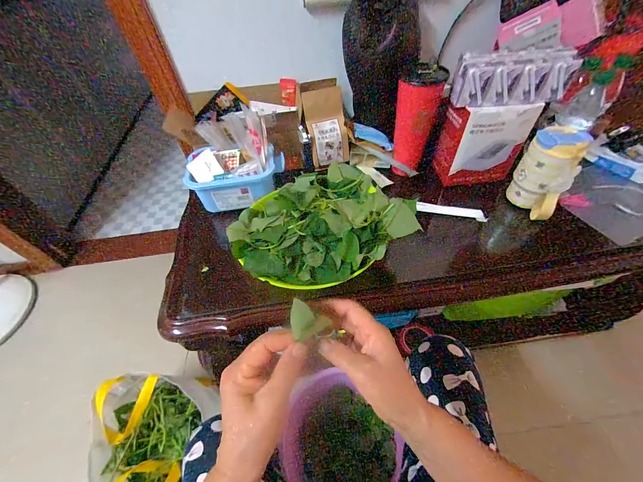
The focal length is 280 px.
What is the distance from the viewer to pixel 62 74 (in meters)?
0.491

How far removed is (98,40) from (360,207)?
2.007ft

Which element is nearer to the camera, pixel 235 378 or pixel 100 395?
pixel 235 378

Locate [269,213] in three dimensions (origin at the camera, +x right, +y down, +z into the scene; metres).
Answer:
(-0.090, -0.048, 0.481)

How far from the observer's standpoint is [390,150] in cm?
70.6

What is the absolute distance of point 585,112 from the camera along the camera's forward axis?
0.553 metres

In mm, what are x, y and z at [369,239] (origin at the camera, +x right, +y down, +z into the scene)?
(77, -2, 443)

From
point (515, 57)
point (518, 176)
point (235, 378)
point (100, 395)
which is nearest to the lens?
point (235, 378)

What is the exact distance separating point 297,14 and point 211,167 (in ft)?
1.547

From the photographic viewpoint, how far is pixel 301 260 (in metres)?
0.439

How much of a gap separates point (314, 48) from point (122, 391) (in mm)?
1048

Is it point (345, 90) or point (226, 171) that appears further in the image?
point (345, 90)

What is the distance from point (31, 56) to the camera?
1.476 feet

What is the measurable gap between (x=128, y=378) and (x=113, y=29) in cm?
82.1

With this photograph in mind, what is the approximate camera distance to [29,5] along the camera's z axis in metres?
0.447

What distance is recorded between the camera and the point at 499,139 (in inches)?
22.91

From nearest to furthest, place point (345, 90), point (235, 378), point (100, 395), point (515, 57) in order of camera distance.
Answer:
point (235, 378), point (515, 57), point (100, 395), point (345, 90)

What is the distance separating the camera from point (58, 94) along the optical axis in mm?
483

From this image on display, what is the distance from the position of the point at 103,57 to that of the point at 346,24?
50.5 centimetres

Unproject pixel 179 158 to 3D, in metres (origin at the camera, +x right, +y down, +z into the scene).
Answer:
(-0.347, -0.201, 0.673)

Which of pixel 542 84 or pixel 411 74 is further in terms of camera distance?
pixel 411 74

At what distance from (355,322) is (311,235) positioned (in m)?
0.180

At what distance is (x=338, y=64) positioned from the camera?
75.8 cm
